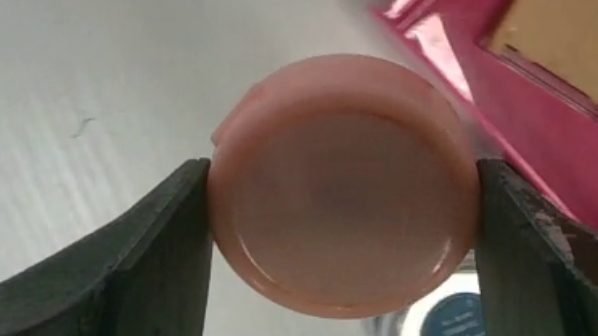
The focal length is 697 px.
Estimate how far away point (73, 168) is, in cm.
26.2
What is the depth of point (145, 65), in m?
0.263
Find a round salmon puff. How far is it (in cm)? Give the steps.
Pixel: (344, 187)
Edges: (343, 55), (343, 319)
Size in the image = 319 - 55 = 264 px
Actual size: about 5.2 cm
Depth = focal length * actual size / size in the image = 697 * 5.2 / 264 = 13.7 cm
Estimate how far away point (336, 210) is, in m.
0.130
